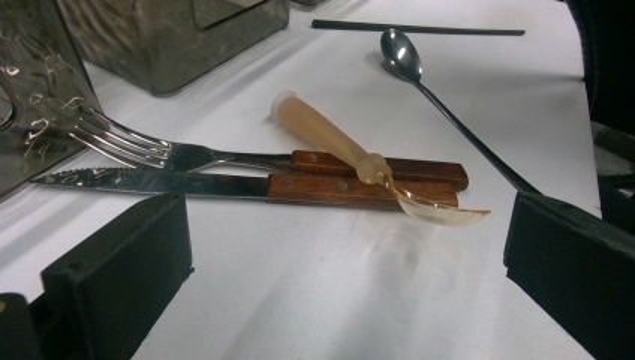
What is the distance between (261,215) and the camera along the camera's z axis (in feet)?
0.520

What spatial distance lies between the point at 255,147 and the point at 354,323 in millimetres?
108

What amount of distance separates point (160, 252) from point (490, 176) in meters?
0.190

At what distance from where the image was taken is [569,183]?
0.662 feet

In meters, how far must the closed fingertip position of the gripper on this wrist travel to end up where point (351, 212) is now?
0.054

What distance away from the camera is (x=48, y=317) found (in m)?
0.049

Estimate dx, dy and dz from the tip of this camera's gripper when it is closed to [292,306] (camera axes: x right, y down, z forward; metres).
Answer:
(-0.020, 0.044, 0.018)

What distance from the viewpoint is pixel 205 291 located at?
0.131 m

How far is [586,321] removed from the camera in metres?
0.066

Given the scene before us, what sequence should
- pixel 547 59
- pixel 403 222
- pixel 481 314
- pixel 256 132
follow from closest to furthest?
1. pixel 481 314
2. pixel 403 222
3. pixel 256 132
4. pixel 547 59

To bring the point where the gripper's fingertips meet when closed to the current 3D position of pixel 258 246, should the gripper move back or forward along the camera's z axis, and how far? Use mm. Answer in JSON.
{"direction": "forward", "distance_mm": 34}

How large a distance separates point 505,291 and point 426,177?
0.065 m

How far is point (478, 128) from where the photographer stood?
0.749ft

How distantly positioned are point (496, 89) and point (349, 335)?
0.239 m

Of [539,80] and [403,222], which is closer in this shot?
[403,222]

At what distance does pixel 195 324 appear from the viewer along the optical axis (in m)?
0.122

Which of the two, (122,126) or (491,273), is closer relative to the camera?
(491,273)

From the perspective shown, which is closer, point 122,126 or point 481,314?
point 481,314

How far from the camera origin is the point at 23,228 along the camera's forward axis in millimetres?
138

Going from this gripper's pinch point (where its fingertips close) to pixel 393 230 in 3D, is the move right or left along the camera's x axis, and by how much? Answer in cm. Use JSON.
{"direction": "right", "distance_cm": 2.8}

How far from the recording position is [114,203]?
0.498ft

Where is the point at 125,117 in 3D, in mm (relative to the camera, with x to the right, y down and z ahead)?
(-113, -37, 190)

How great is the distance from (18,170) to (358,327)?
164mm

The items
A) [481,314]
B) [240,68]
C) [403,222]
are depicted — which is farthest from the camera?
[240,68]

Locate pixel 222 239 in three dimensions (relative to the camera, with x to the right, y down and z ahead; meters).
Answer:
(-0.043, 0.027, 0.147)

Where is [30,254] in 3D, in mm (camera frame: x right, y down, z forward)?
(-117, 30, 131)

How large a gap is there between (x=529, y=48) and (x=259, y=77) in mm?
284
